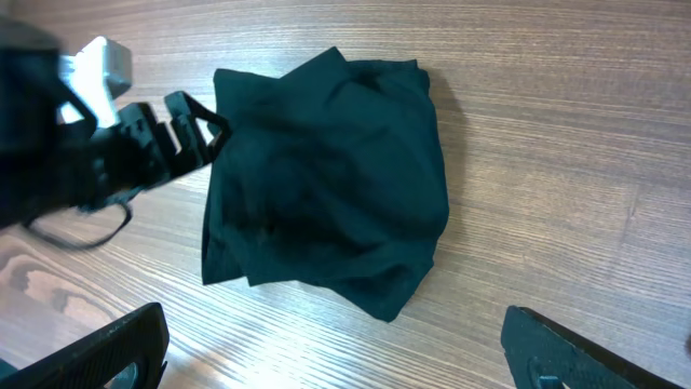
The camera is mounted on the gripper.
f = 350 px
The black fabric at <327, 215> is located 11.8 in from the end effector's fingertips.
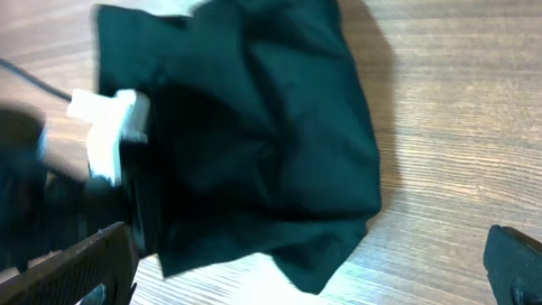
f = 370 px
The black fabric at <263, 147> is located 9.6 in from the end effector's fingertips.
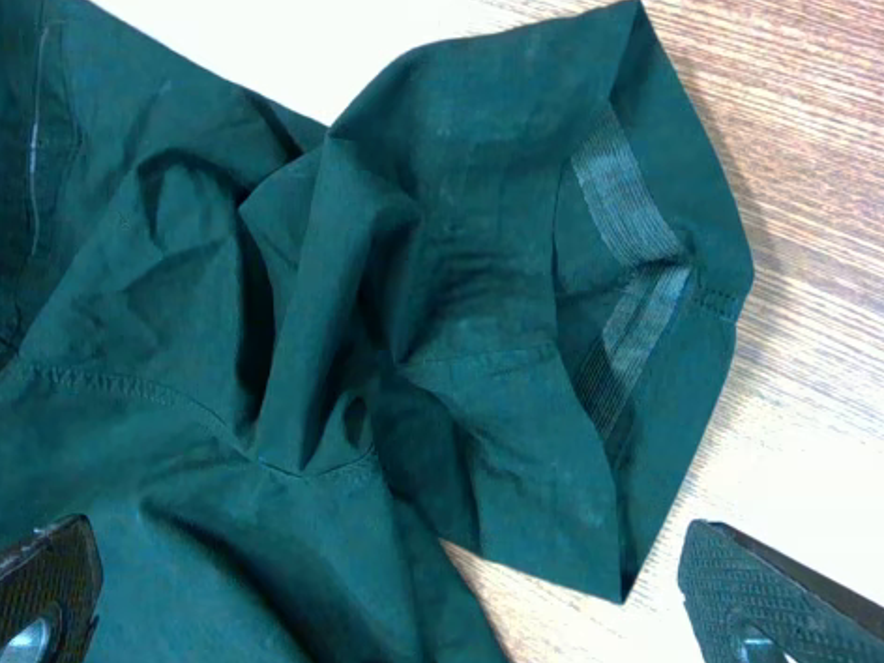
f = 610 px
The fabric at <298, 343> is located 5.3 in from the end effector's fingertips.
